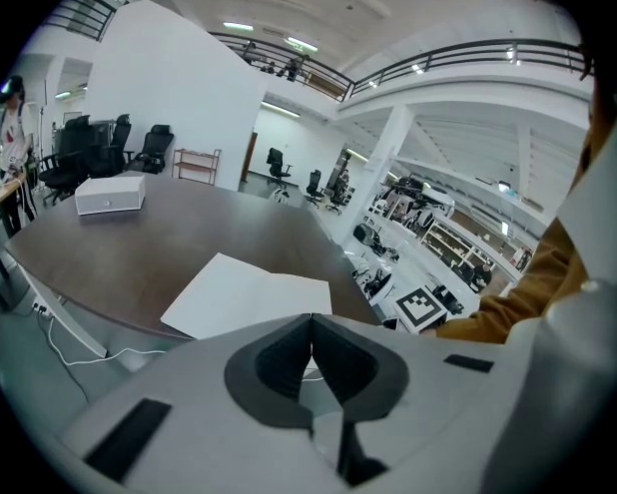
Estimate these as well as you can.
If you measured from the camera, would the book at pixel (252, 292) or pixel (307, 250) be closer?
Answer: The book at pixel (252, 292) is nearer the lens.
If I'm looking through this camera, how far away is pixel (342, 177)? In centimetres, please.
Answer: I'd estimate 496.9 cm.
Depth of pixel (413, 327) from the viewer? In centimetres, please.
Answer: I'd say 15.7 cm.
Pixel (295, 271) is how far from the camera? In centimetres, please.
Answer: Around 44.0 cm.
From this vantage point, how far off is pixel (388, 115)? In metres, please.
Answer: 2.064 m from the camera.
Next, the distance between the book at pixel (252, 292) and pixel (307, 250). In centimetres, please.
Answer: Around 28.6 cm.
